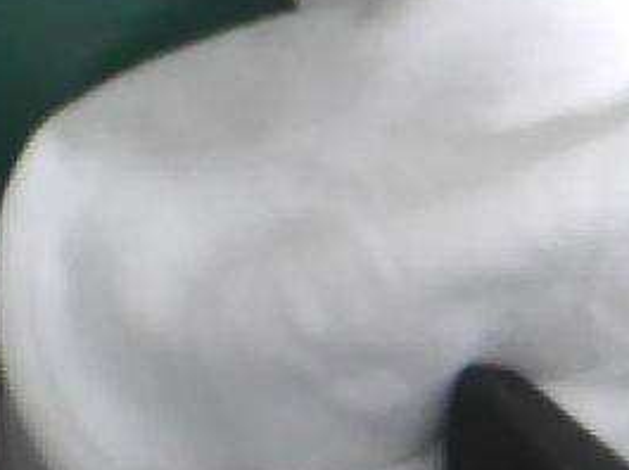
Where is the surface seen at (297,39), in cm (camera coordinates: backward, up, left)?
(-11.4, 1.9, 0.2)

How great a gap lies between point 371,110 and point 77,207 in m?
0.030

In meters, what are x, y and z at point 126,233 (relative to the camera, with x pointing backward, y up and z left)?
(-0.112, 0.000, 0.018)

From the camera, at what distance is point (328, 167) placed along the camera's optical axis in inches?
4.45

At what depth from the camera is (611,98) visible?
114mm

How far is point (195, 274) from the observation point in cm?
11.2

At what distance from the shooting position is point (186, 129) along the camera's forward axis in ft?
0.374

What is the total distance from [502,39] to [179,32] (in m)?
0.034

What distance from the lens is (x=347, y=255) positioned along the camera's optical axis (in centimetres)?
11.0

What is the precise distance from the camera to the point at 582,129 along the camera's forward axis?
0.113m

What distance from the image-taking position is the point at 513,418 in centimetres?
11.0

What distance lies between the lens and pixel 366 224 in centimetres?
11.1

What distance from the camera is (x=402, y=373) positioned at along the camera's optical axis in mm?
116

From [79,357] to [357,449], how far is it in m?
0.029

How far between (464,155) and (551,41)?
0.013m

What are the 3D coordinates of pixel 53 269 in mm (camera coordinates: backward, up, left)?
(-114, -4, 26)

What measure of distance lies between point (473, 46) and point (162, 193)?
0.106 ft
